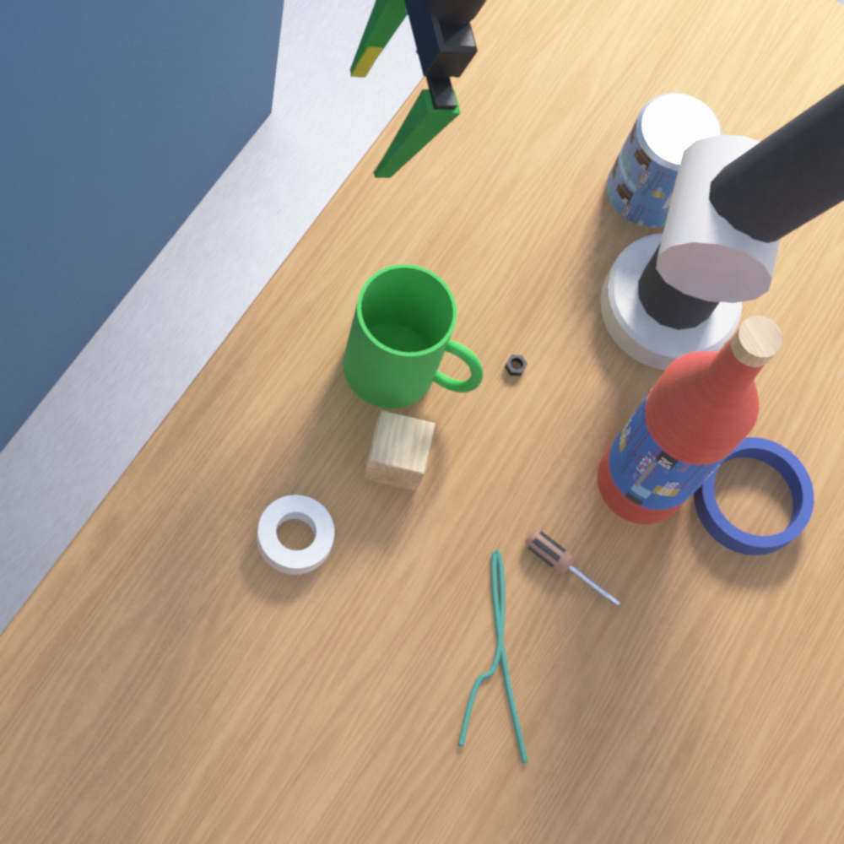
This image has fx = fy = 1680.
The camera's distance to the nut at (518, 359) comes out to 141 cm.
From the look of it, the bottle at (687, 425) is 120 cm from the camera.
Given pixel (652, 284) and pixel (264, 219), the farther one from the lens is pixel (264, 219).
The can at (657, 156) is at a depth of 138 cm.
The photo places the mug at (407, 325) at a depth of 141 cm.
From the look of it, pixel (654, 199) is 143 cm from the camera.
